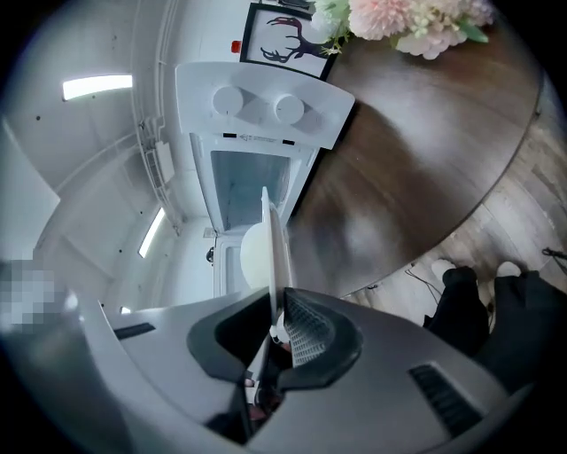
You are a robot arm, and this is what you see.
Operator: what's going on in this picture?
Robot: a gripper holds a white plate-like object over a round dark wooden table, with a white appliance with two knobs, a framed deer picture and some flowers around it.
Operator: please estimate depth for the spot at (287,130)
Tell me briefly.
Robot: 17.6 centimeters.
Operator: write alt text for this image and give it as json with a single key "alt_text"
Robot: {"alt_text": "fisheye view from a gripper holding a white, plate-like object beside a brown wooden table with a white two-knob appliance, a framed deer picture and pink and white flowers"}
